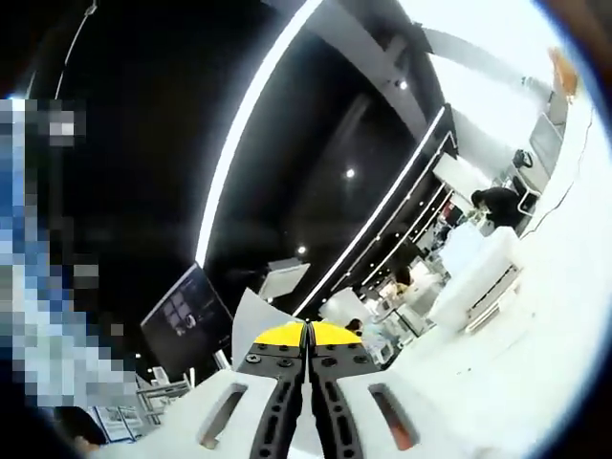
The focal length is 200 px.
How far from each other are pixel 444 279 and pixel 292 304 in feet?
12.699

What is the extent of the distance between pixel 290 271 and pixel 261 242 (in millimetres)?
735

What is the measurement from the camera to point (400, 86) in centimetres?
213.6

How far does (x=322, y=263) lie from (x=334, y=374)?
4402mm

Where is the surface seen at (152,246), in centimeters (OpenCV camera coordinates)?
(-190.9, 17.6, 196.5)

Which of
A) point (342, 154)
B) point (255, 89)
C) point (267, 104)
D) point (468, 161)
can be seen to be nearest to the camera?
point (255, 89)

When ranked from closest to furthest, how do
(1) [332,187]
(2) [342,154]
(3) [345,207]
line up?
(2) [342,154] → (1) [332,187] → (3) [345,207]

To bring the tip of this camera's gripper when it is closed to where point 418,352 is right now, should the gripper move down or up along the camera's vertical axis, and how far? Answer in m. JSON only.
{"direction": "down", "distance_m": 0.476}

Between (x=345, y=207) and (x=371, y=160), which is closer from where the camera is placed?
(x=371, y=160)

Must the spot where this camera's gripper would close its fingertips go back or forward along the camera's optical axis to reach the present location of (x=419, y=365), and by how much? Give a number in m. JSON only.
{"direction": "forward", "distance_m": 0.407}

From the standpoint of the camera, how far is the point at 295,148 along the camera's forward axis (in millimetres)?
2229

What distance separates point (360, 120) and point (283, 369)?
287.7 centimetres

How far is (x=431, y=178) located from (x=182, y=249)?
6041mm

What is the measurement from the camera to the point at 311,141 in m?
2.261

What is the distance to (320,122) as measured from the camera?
7.008 feet

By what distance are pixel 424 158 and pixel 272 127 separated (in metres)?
3.839

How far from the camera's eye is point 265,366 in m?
0.065

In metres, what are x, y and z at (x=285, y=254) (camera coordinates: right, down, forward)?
(-0.370, 0.398, 3.504)

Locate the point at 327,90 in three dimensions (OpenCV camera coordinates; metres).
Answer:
(0.233, -1.582, 1.843)

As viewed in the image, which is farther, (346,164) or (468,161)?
(468,161)

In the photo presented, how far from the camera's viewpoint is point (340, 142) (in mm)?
2496

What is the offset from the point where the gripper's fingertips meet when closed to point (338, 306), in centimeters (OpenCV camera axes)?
(100.8, 236.6, 607.9)

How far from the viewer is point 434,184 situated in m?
5.027

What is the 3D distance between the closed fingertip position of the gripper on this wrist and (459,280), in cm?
70.7

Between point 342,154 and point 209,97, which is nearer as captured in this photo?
point 209,97

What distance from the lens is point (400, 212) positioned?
16.776 feet

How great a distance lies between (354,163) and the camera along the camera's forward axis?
2870mm
